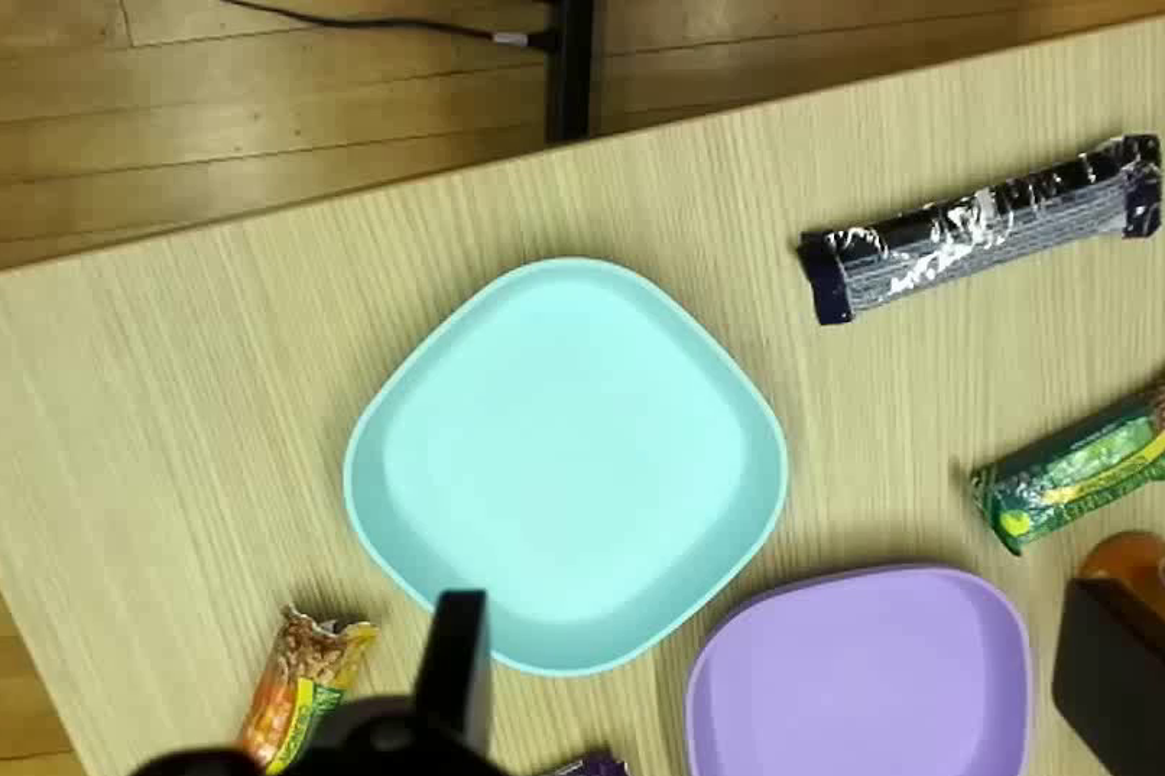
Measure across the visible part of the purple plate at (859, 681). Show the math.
Physical size ≈ 18.6 cm
Edge pixels: (686, 714), (1029, 708)
Size in pixels = √((1029 - 686)² + (714 - 708)²) = 343 px
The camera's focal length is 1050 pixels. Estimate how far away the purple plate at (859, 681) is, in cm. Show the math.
Distance = focal length × physical size / size in pixels = 1050 × 18.6 / 343 = 56.9 cm
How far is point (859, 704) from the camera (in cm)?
58.5
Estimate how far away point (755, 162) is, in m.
0.47
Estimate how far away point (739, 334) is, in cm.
50.2
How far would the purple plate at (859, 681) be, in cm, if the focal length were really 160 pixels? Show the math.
Distance = focal length × physical size / size in pixels = 160 × 18.6 / 343 = 8.7 cm
